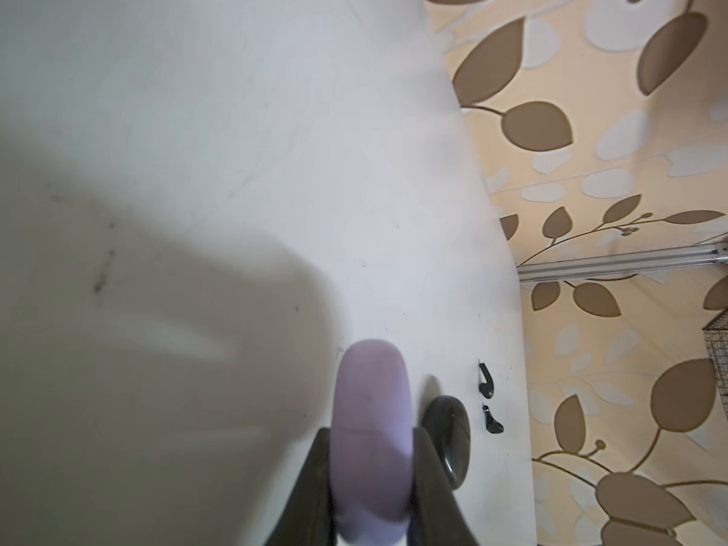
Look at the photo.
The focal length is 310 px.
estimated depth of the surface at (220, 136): 0.090m
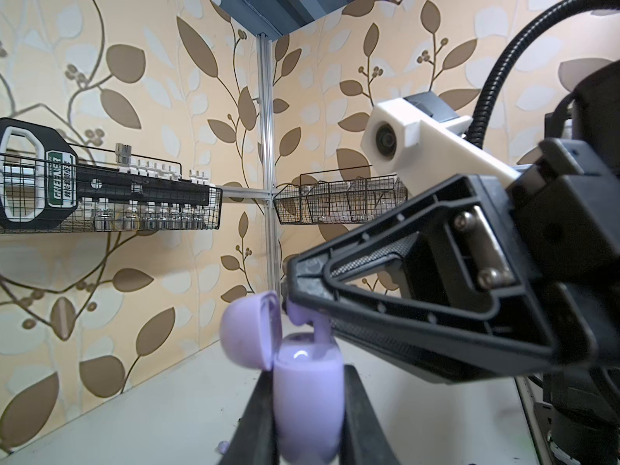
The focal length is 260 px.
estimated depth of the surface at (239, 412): 0.472m
